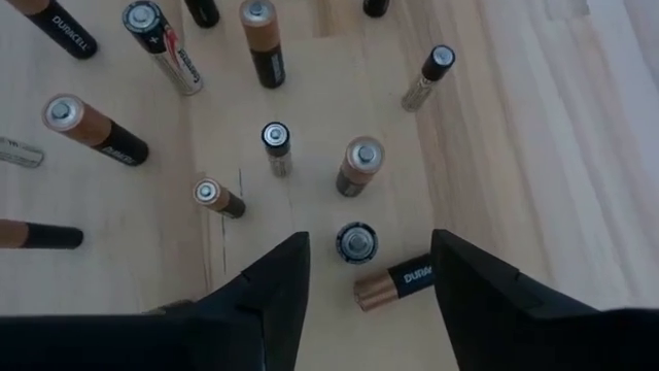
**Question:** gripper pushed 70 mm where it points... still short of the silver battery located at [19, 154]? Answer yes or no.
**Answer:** no

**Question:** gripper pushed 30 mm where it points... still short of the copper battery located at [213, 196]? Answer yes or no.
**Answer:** no

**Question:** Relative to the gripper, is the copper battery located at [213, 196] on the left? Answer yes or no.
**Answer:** yes

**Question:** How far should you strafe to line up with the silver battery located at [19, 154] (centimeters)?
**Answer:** left: 15

